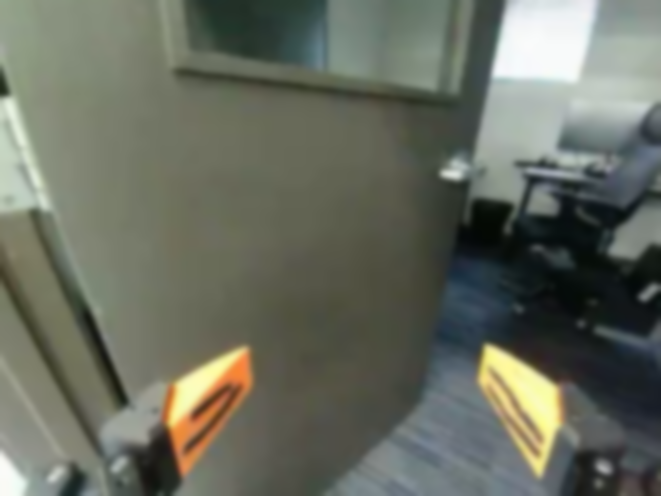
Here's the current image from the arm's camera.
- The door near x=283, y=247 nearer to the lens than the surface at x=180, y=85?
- no
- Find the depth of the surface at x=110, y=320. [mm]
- ~414 mm
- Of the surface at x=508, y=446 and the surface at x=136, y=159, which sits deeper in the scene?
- the surface at x=508, y=446
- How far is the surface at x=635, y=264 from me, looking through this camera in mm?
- ~2214 mm
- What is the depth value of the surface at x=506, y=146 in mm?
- ~2870 mm
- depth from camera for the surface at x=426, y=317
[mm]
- ~1064 mm
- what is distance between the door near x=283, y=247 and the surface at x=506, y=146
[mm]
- ~3031 mm
